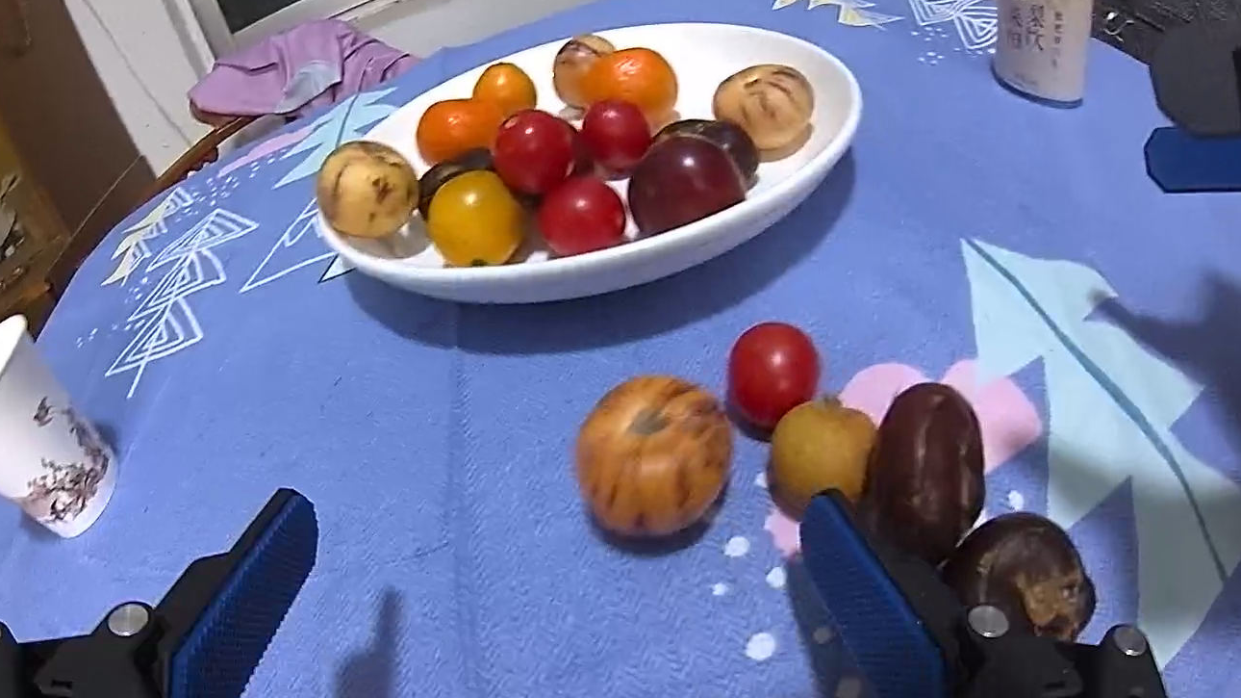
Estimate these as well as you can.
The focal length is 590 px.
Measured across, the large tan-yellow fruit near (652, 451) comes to 36 mm.
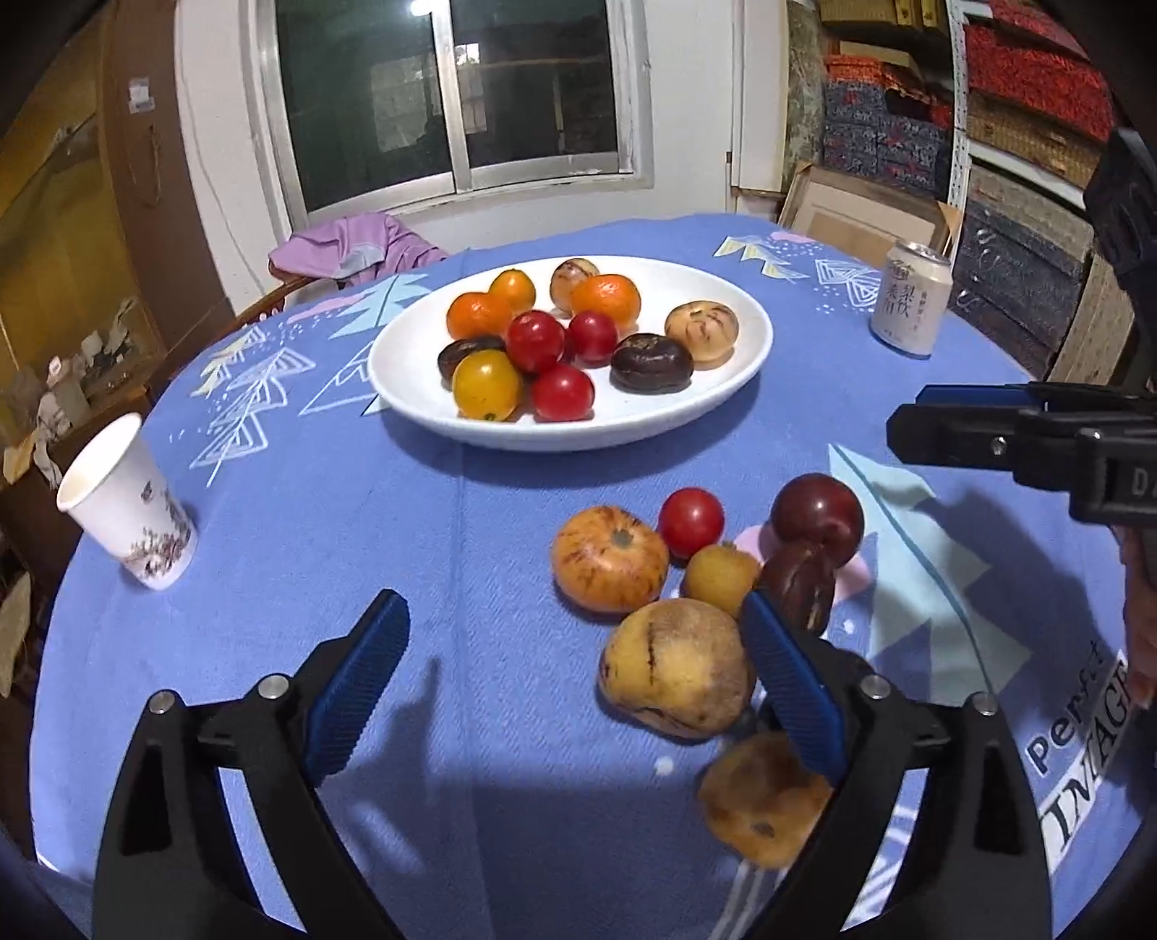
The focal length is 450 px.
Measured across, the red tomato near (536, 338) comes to 29 mm.
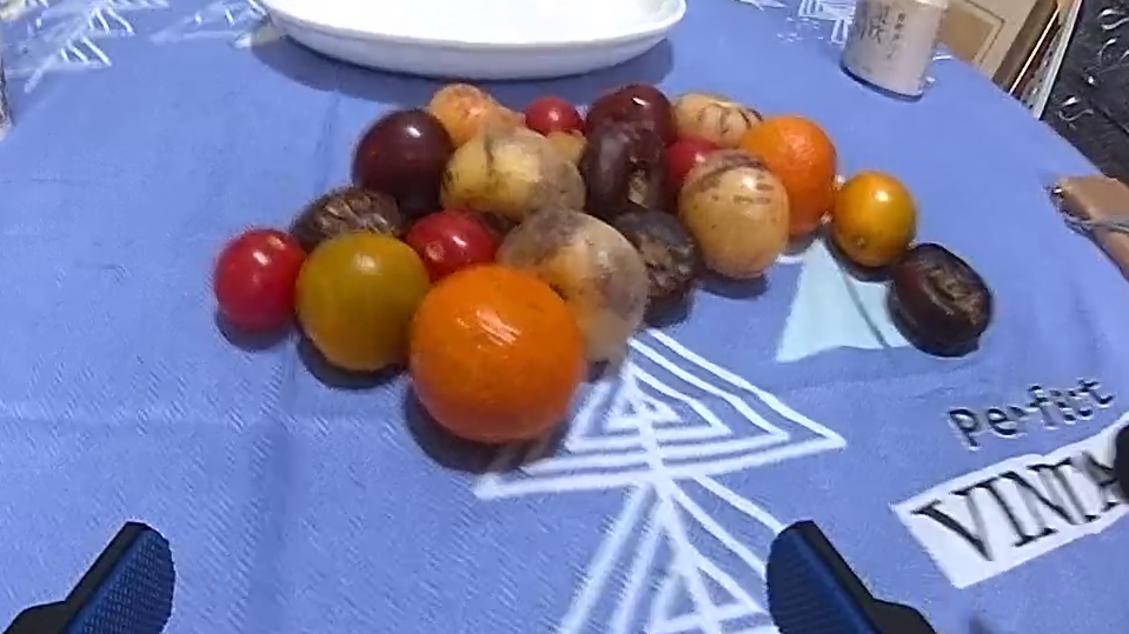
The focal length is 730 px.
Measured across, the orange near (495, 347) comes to 43 mm.
